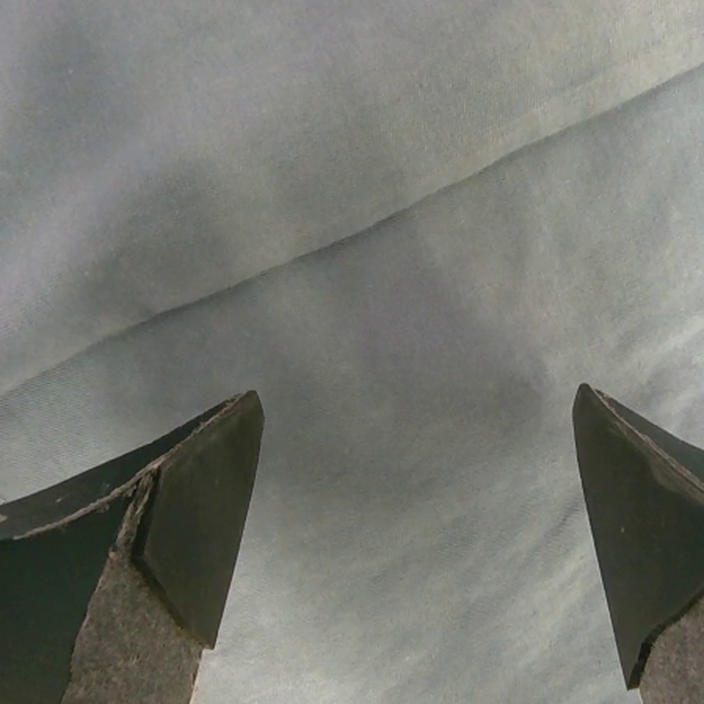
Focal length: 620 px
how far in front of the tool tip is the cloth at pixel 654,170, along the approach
2.0 in
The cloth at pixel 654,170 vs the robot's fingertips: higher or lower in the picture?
higher
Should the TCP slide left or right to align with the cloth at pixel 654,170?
right
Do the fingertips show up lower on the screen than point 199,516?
no
